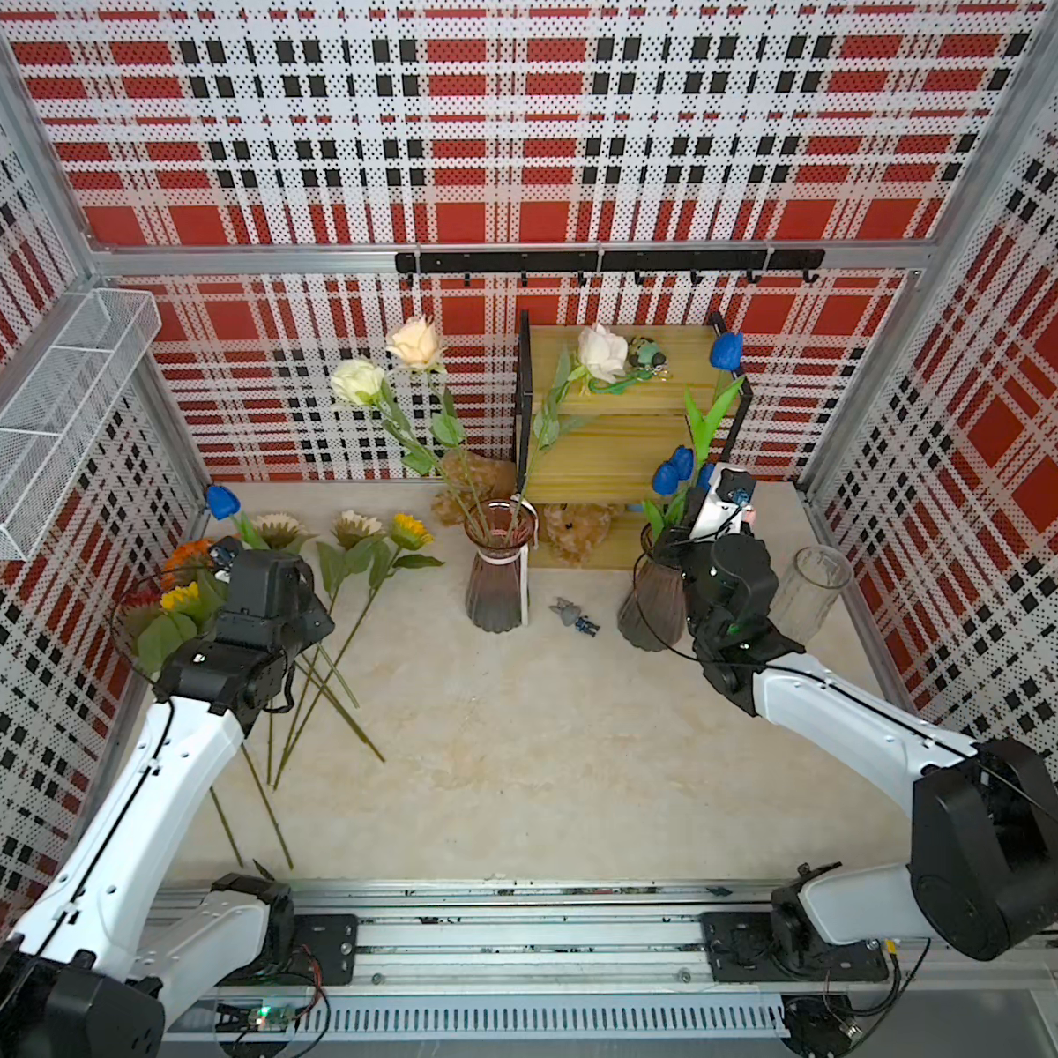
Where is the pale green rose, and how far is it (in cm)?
(360, 380), 80.2 cm
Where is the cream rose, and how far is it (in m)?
(416, 340), 0.778 m
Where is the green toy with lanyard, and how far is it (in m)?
(645, 361), 0.894 m
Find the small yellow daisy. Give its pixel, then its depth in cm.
(192, 590), 101.3 cm
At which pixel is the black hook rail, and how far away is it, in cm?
(696, 262), 91.1 cm
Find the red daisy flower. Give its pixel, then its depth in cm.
(137, 609), 100.8 cm
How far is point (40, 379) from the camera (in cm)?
76.7
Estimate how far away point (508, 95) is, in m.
0.777
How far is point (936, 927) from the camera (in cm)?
46.4
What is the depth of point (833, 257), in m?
0.911
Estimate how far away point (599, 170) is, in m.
0.847
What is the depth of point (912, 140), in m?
0.822
